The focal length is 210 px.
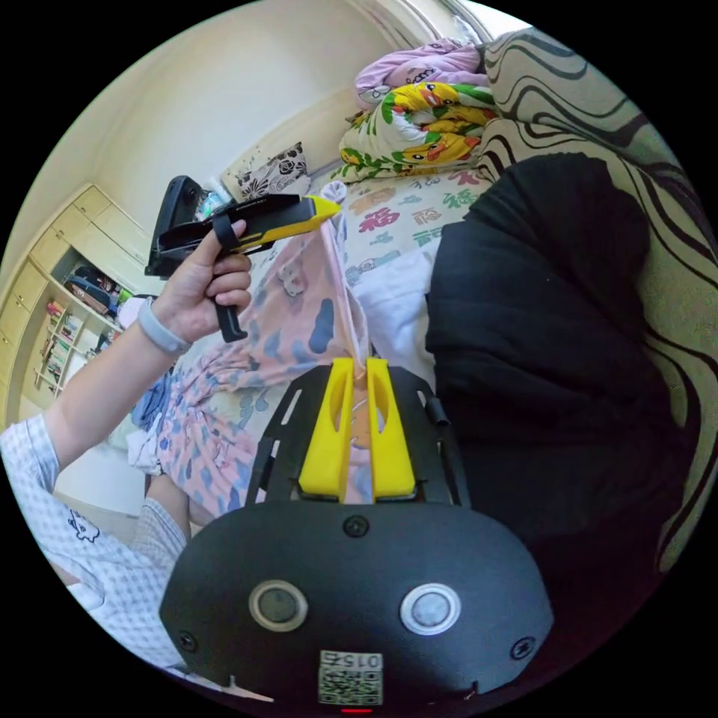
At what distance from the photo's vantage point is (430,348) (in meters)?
0.133

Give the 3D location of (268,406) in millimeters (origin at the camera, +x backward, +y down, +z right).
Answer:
(-320, 69, -149)

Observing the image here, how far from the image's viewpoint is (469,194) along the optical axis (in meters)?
0.339

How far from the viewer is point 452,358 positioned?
0.388ft

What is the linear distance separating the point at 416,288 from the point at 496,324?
3.31 inches

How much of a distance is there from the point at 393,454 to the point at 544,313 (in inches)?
5.42

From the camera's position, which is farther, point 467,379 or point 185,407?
point 185,407

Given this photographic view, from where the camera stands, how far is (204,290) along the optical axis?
0.160 m

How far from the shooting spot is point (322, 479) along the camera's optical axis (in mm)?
60

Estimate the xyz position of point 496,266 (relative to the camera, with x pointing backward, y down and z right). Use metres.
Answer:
(-0.139, -0.080, 0.112)

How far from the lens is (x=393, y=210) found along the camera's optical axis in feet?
1.392

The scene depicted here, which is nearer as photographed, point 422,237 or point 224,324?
point 224,324

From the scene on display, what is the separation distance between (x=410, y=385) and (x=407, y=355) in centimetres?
9.1

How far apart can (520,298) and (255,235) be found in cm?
21.5

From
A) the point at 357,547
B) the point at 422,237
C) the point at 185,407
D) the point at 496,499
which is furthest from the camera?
the point at 185,407

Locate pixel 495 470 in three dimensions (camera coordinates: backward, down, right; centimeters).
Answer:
(-10.2, 6.5, 8.3)

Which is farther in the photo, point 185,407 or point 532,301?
point 185,407

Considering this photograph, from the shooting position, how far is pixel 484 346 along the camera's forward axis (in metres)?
0.110

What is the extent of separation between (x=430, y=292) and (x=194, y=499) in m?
0.605

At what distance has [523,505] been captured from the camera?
0.080 meters

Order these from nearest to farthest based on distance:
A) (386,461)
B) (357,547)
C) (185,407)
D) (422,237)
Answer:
(357,547)
(386,461)
(422,237)
(185,407)

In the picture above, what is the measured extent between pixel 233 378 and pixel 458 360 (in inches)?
16.50

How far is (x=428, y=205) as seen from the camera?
0.380 metres
